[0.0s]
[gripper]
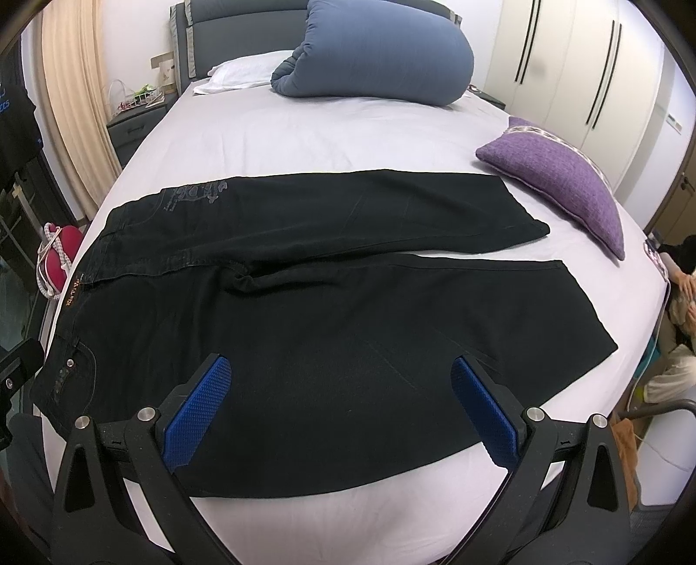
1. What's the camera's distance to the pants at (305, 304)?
27.7 centimeters
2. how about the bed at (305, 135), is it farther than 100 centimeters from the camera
No
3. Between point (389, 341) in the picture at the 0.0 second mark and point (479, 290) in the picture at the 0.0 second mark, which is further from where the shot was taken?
Point (479, 290) in the picture at the 0.0 second mark
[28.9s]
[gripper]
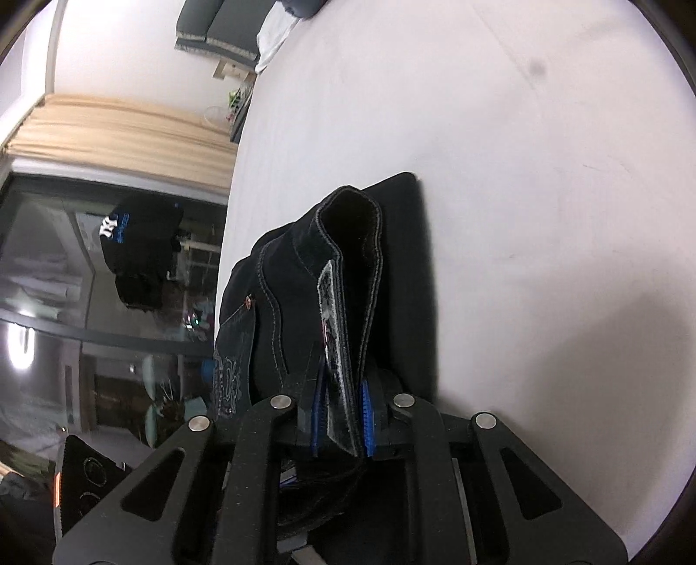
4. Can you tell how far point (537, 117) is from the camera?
6.7 centimeters
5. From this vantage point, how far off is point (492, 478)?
4.6 centimeters
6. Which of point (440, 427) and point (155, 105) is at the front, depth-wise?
Point (440, 427)
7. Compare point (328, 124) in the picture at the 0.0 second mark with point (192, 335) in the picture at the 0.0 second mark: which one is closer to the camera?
Point (192, 335) in the picture at the 0.0 second mark
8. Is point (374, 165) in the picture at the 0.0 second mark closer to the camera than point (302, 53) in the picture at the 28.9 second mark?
No
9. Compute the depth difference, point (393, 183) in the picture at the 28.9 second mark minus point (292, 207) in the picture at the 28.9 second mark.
-11.6 centimeters
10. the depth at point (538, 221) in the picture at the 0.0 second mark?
41.4 centimeters
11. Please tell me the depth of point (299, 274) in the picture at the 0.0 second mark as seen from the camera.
29.8 centimeters
